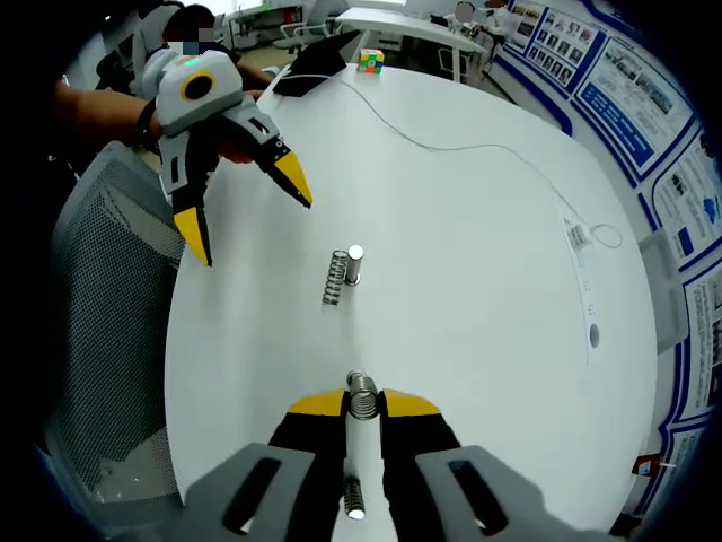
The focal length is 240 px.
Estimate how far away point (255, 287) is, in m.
0.216
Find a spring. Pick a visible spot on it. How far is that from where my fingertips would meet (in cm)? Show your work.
Where the fingertips would meet: pixel (372, 388), depth ≈ 12.5 cm
Spring: pixel (340, 259), depth ≈ 23.0 cm
Ahead = object depth - fingertip depth = 23.0 - 12.5 = 10.5 cm
Right of the fingertips ≈ -2.8 cm
Down from the fingertips ≈ -8.1 cm
Total distance = sqrt(ahead^2 + right^2 + down^2) = sqrt(10.5^2 + (-2.8)^2 + (-8.1)^2) = 13.6 cm
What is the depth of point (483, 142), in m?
0.347
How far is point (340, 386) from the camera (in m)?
0.195
